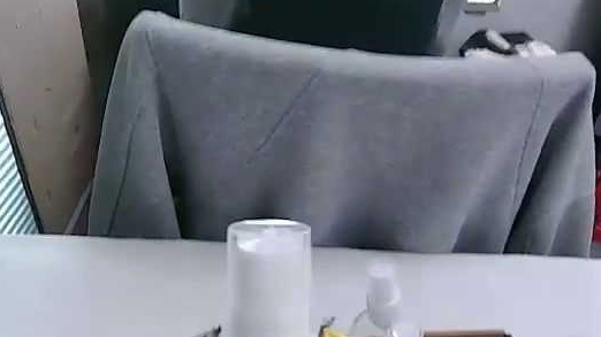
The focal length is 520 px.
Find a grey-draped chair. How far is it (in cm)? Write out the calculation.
Location: (367, 130)
Edge pixels: (338, 246), (354, 50)
Span in the image = √((354 - 338)² + (246 - 50)²) = 197 px
Actual span ≈ 21.3 cm
Depth = focal length · actual span / span in the image = 520 · 21.3 / 197 = 56.2 cm
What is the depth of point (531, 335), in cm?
46.4
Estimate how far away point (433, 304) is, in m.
0.494
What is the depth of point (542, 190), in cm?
60.2
